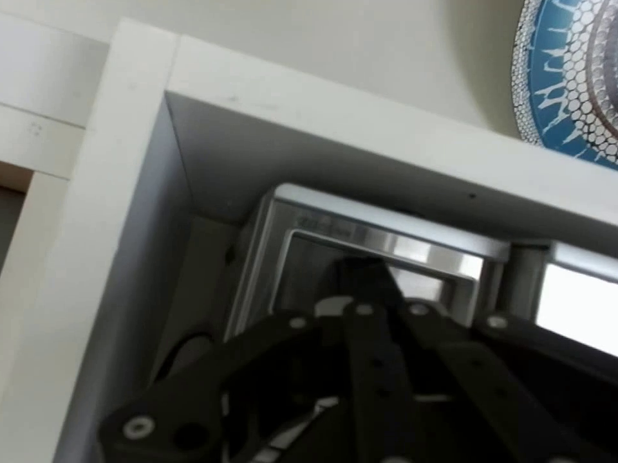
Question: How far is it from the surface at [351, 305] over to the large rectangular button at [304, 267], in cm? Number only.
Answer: 3.5

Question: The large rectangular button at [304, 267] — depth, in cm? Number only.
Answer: 16.2

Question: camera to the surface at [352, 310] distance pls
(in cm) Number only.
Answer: 12.8

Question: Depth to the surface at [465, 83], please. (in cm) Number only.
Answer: 59.8

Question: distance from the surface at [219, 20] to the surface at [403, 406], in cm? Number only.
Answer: 54.9

